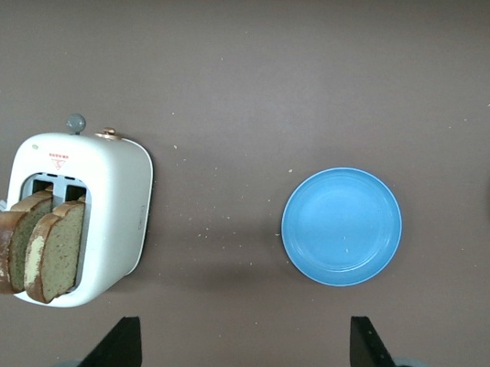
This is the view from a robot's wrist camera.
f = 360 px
If a robot used the toaster at [104, 167]'s position as its estimate of where the slice at [15, 224] is, which way would that estimate be off in the image, left or right?
right
Tap the toaster at [104, 167] on its right side, camera view. Does the toaster at [104, 167] end up closer or farther, relative to the slice at [15, 224]?
closer
